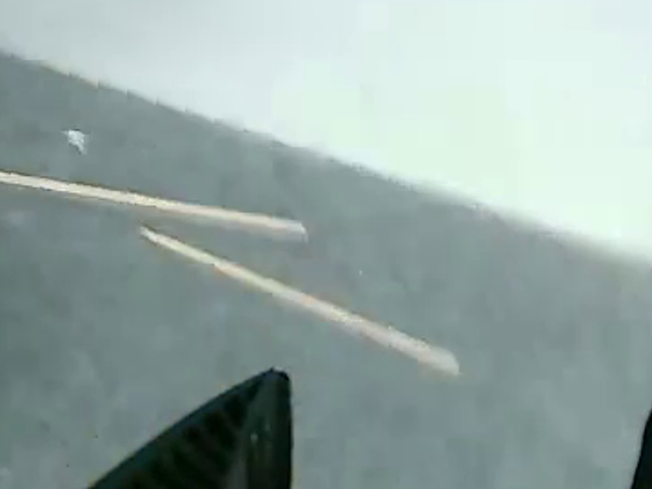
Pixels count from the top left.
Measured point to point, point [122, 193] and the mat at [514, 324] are 24.1 centimeters apart.
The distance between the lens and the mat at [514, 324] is 48.7 centimeters.
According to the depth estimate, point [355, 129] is 50.0 centimeters from the camera.
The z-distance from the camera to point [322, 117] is 49.8 centimeters.
